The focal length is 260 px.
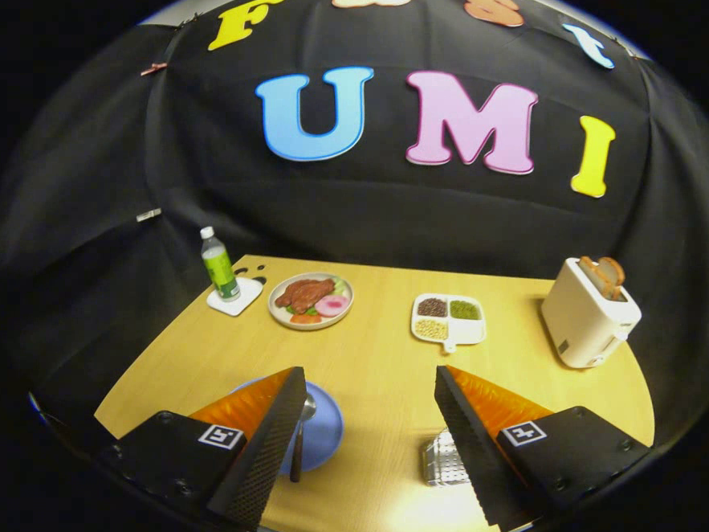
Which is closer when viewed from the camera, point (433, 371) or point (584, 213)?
point (433, 371)

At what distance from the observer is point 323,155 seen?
2.151 feet

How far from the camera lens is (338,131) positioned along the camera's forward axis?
0.612 meters

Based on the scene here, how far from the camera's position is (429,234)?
2.373 feet

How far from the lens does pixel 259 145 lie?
664 mm

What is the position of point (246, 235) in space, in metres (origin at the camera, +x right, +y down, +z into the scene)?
(-0.375, -0.123, 0.857)

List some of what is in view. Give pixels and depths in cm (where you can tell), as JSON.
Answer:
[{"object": "blue plate", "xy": [326, 432], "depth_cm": 30.7}, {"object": "wire cutlery holder", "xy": [443, 460]}]

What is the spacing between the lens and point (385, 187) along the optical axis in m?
0.678

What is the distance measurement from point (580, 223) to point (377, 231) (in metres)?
0.665

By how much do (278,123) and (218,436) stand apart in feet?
2.578

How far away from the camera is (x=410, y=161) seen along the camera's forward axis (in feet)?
2.049

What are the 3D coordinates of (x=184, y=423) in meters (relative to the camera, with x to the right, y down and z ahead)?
(-0.066, 0.067, 0.065)

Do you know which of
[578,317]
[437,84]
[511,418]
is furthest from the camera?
[437,84]

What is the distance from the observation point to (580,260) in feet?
1.313

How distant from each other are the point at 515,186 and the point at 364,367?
25.45 inches

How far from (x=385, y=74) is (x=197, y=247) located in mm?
903

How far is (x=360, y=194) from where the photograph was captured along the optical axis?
0.701 m

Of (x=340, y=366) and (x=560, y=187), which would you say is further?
(x=560, y=187)
